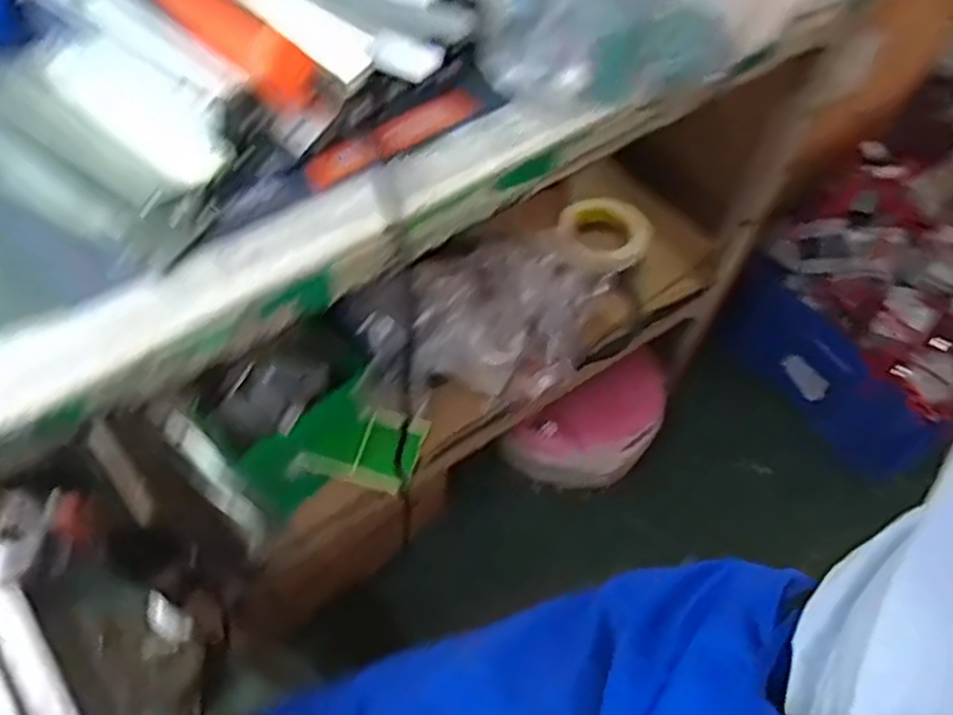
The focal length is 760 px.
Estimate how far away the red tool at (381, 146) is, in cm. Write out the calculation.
Edges: (306, 180), (477, 97)
Physical size across the line of sight ~ 13.5 cm
Apparent size = sqrt((477 - 306)**2 + (180 - 97)**2) = 190 px
Depth = focal length * physical size / apparent size = 760 * 13.5 / 190 = 54.0 cm
